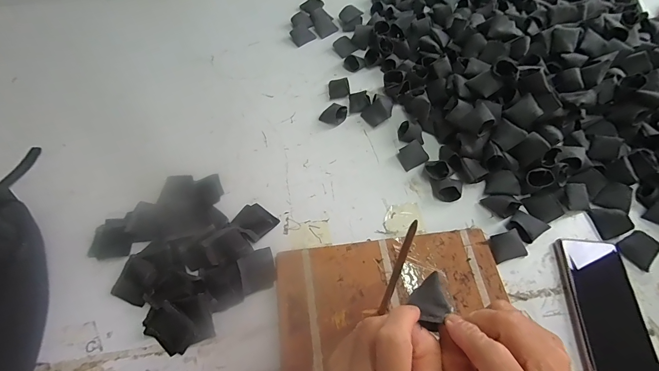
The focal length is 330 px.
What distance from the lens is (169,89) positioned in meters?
0.622

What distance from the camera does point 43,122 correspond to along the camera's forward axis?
578mm

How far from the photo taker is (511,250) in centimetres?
43.6

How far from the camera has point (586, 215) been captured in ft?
1.527

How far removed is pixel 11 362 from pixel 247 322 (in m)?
0.248

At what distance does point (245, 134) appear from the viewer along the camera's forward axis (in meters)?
0.555

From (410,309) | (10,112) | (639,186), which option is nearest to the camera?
(410,309)

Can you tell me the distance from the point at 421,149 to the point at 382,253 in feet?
0.611

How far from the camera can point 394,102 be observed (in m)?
0.584

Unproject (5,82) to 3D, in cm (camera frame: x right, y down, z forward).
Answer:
(-61.9, -19.7, 63.5)

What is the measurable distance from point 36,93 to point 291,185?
0.536 meters

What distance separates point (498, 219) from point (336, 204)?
0.228m

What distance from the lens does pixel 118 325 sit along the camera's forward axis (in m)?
0.402

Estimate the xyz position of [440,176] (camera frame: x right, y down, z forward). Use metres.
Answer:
(0.161, -0.014, 0.483)

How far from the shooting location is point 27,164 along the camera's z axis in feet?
1.709

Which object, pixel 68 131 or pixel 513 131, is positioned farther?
pixel 68 131

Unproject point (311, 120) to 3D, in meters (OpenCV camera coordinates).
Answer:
(-0.030, -0.112, 0.568)

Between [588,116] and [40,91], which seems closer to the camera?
[588,116]

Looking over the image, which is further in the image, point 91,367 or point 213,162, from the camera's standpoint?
point 213,162

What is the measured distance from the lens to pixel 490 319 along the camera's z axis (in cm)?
20.9

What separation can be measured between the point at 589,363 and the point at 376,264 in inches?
9.91

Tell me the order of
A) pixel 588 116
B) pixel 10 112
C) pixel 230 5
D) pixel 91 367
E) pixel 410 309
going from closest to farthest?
pixel 410 309
pixel 91 367
pixel 588 116
pixel 10 112
pixel 230 5

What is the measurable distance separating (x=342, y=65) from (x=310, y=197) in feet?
0.953
